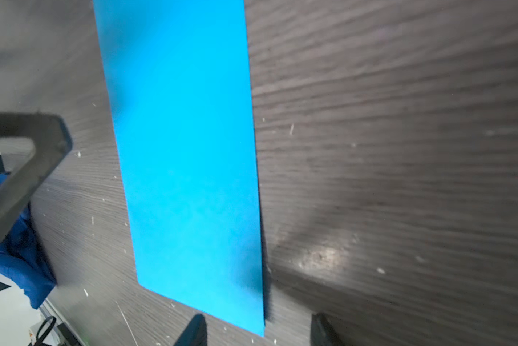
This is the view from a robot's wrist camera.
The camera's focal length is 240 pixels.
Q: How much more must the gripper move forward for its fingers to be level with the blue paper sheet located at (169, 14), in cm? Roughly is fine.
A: Approximately 6 cm.
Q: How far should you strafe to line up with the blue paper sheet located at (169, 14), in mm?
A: Left 38 mm.
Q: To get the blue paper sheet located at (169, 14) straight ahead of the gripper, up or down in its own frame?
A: Up.
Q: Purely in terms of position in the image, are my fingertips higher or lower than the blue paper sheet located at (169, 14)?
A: Lower.
